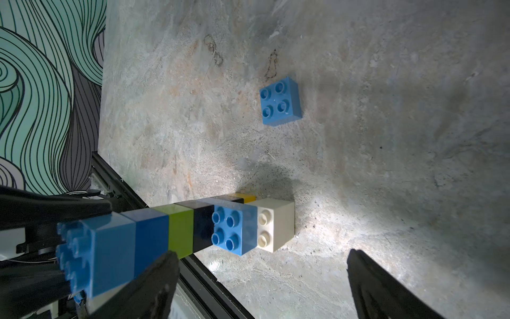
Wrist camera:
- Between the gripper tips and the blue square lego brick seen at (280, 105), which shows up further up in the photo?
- the blue square lego brick seen at (280, 105)
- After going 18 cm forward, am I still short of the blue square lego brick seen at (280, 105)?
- no
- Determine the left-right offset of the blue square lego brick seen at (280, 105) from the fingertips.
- 0.017 m to the right
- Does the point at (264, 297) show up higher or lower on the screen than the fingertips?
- lower
